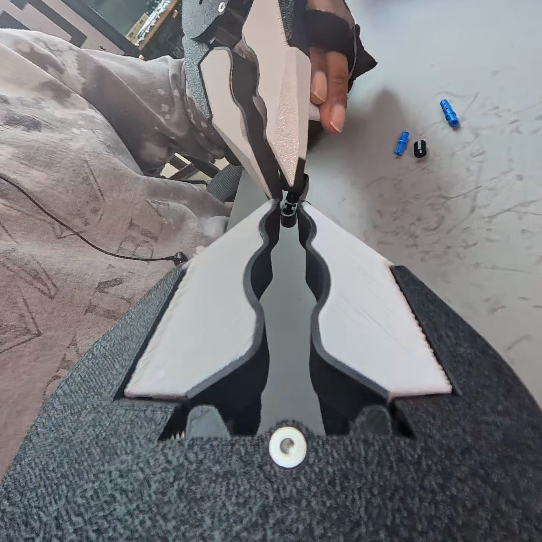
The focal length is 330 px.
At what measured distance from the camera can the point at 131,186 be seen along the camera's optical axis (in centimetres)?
29.5

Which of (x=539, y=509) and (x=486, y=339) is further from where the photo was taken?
(x=486, y=339)

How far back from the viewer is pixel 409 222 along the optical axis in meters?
0.18

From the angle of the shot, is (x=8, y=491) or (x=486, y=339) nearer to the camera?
(x=8, y=491)

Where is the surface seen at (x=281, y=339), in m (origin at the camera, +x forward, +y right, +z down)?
(0.217, 0.007, 0.043)

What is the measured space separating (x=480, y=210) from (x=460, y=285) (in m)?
0.04

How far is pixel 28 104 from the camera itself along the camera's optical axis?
0.28 metres

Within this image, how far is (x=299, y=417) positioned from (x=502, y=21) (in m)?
0.28

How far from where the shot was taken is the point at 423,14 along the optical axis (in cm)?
25.5

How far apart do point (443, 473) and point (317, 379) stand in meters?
0.03

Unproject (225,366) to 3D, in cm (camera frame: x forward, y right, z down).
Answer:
(7.1, -0.9, 1.9)

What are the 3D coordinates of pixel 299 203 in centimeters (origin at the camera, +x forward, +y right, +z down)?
(13.4, 1.2, -2.8)

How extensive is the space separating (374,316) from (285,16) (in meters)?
0.14

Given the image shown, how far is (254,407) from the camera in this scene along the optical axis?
8.10 inches

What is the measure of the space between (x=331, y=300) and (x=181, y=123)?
38.4 centimetres

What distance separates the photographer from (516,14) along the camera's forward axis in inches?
7.22

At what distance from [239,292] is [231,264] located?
1.2cm

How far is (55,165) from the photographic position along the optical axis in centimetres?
26.1

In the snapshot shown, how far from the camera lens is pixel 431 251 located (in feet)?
0.54

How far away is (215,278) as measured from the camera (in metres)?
0.09
